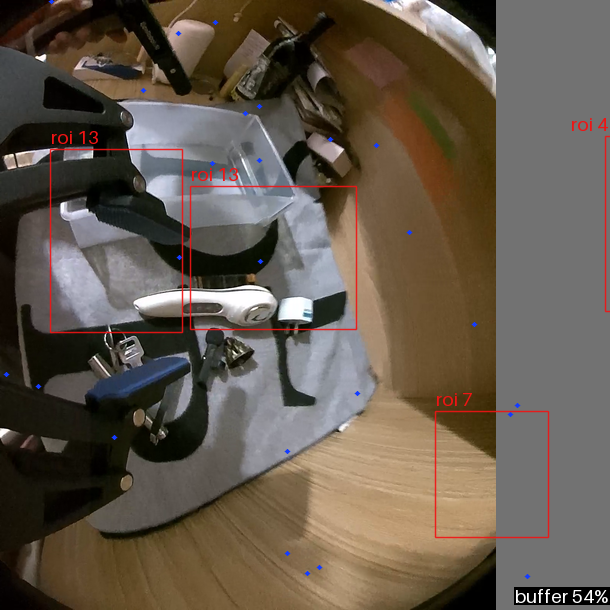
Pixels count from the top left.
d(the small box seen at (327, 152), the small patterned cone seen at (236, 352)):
34 centimeters
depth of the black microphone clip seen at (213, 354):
24 centimeters
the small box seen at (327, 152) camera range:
32 centimeters
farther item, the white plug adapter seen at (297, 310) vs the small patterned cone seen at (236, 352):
the white plug adapter
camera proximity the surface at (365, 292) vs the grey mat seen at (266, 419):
the grey mat seen at (266, 419)
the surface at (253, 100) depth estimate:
29 centimeters
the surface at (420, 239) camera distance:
28 centimeters
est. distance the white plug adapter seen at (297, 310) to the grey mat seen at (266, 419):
14 centimeters
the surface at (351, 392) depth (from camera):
34 centimeters
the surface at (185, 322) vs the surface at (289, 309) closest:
the surface at (185, 322)
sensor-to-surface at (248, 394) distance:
26 centimeters
